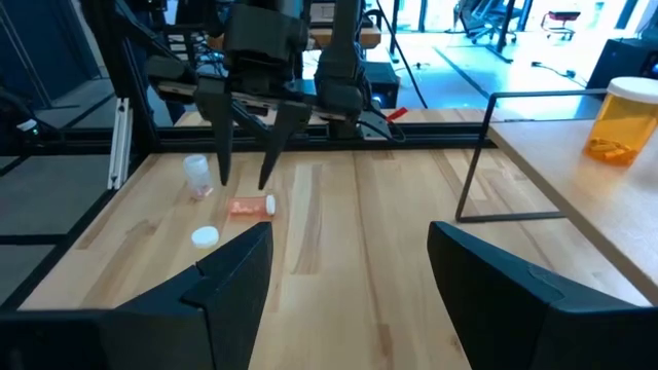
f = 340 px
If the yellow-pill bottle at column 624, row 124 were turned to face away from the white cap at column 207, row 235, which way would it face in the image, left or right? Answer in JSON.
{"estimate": "right"}
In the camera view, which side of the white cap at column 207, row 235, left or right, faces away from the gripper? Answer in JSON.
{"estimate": "left"}
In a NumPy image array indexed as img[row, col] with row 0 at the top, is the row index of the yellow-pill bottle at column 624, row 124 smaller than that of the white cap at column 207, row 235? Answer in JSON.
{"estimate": "yes"}
